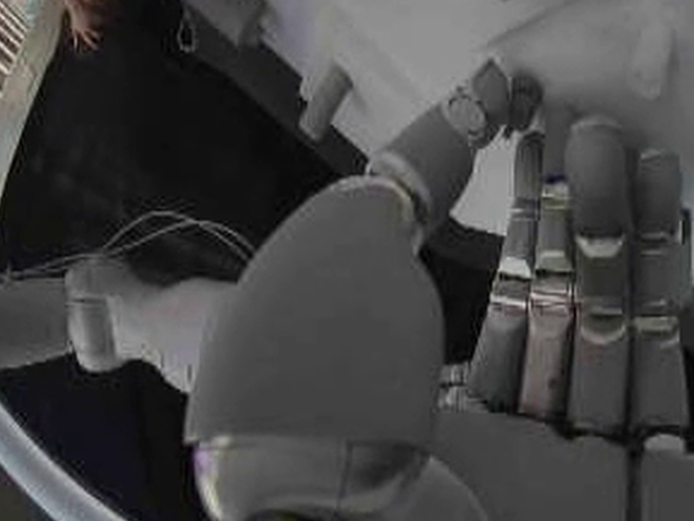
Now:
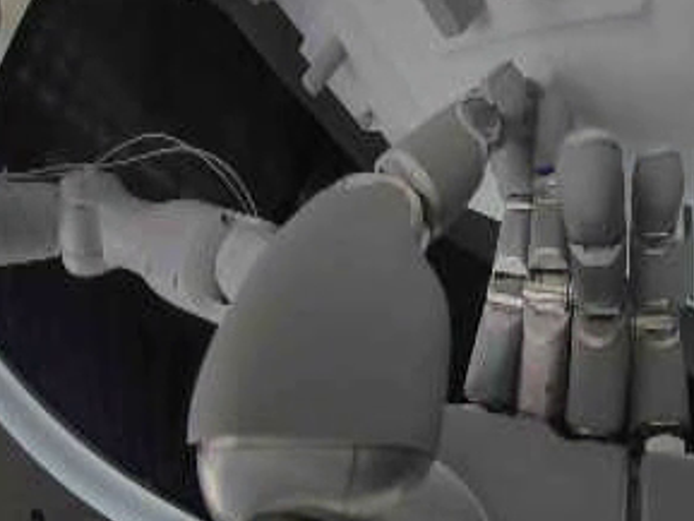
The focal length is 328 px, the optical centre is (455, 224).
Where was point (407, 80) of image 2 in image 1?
[428, 97]
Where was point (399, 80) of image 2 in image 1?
[419, 99]
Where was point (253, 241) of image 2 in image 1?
hidden
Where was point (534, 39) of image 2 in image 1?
out of view
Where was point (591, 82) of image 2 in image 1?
out of view
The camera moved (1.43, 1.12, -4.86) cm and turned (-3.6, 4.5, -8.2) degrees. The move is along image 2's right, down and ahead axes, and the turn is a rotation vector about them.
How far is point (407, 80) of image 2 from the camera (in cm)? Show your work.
In image 1: (428, 97)
Lens distortion: too large to triangulate
Estimated depth ≈ 21.7 cm
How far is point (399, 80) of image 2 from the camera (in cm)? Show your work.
In image 1: (419, 99)
Lens distortion: too large to triangulate
Estimated depth ≈ 21.9 cm
